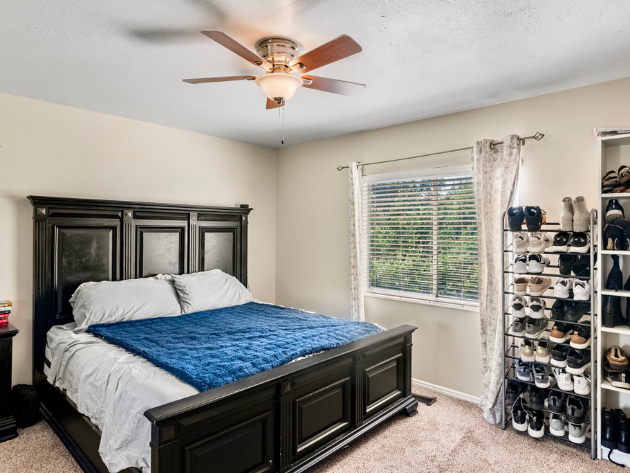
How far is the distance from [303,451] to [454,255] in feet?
6.83

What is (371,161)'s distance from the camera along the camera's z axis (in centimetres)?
411

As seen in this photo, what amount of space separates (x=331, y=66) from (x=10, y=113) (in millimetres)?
2555

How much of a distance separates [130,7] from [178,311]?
2391mm

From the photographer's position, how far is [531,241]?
277cm

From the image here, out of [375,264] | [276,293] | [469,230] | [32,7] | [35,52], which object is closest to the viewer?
[32,7]

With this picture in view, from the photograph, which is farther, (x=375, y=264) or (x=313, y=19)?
(x=375, y=264)

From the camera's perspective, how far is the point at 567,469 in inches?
93.6

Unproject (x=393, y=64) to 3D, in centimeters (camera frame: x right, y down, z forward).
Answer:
(49, -108, 251)

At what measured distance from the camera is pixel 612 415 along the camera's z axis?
248 centimetres

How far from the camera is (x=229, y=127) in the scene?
4.02 m

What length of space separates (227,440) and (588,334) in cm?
234

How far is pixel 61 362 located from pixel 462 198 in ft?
10.9

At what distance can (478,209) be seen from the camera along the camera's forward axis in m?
3.22

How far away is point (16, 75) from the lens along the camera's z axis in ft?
8.98

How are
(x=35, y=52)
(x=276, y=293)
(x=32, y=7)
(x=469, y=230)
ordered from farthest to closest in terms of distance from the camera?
(x=276, y=293) → (x=469, y=230) → (x=35, y=52) → (x=32, y=7)

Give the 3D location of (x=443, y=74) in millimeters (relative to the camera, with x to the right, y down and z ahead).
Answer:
(858, -1078, 2645)

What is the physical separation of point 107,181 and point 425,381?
3475mm

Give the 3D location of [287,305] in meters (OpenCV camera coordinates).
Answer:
(-0.34, 0.86, 4.99)

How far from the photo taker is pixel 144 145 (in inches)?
154

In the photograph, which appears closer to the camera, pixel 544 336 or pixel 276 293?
pixel 544 336

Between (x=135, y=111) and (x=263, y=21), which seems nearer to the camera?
(x=263, y=21)

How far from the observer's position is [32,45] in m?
2.28
